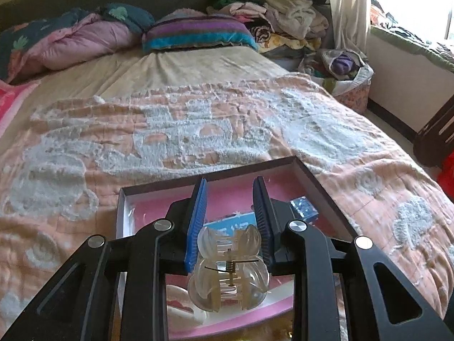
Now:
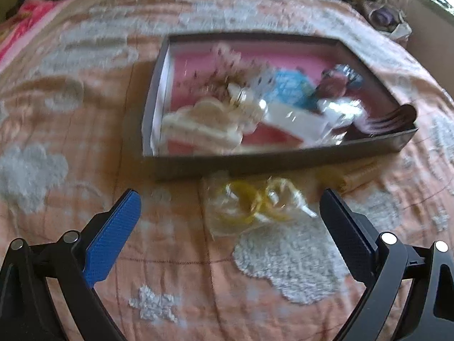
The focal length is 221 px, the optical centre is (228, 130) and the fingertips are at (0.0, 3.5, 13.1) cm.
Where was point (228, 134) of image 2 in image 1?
[195, 314]
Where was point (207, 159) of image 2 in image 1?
[179, 340]
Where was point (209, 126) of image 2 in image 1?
[178, 308]
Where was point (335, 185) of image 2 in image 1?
[285, 331]
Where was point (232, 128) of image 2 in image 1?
[197, 306]
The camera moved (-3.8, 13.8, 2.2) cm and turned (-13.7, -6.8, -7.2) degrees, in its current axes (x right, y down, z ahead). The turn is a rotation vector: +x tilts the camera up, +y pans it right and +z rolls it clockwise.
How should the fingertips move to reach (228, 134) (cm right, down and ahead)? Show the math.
Match in image 1: (195, 314)
Lens distortion: too large to triangulate
Depth: about 19.1 cm
Right of the camera = (x - centre x) * depth / focal length = (228 - 228) * 19.1 / 221 = 0.0 cm
Down from the camera = (y - centre y) * depth / focal length = (134 - 130) * 19.1 / 221 = 0.3 cm
From the fingertips = (right, down, depth) - fingertips = (0.0, 0.3, 19.1) - (0.0, 3.5, 13.1) = (0.0, -3.2, 6.0) cm
Between the fingers? no
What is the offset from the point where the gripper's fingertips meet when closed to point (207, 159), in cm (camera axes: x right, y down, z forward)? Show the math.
Match in image 1: (179, 340)
Lens distortion: too large to triangulate
Depth: about 16.4 cm
Right of the camera = (x - centre x) * depth / focal length = (207 - 228) * 16.4 / 221 = -1.6 cm
Down from the camera = (y - centre y) * depth / focal length = (159 - 130) * 16.4 / 221 = 2.2 cm
From the fingertips = (right, down, depth) - fingertips = (-1.6, 2.2, 16.4) - (0.0, 3.5, 13.1) = (-1.6, -1.3, 3.3) cm
Between the fingers? no
